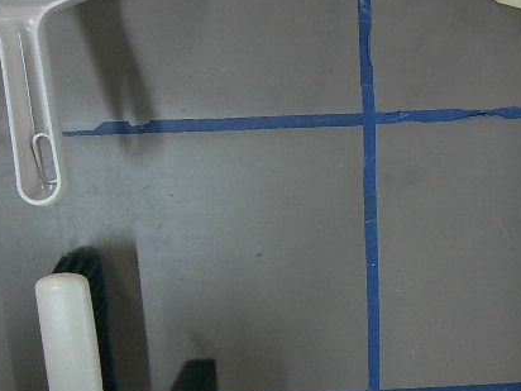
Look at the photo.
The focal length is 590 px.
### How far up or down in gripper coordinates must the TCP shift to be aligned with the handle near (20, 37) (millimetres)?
112 up

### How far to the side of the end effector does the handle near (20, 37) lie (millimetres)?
234 left

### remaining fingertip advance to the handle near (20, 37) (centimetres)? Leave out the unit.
25.0

